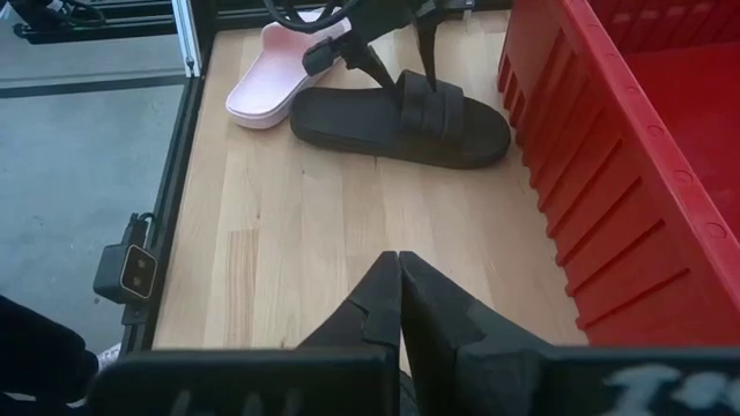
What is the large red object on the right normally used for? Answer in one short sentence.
It is normally used for storing or carrying things.
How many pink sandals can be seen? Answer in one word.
One
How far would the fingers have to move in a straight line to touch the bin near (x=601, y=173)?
24.5 centimeters.
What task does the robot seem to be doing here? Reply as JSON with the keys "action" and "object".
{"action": "picking up", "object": "black slide sandal"}
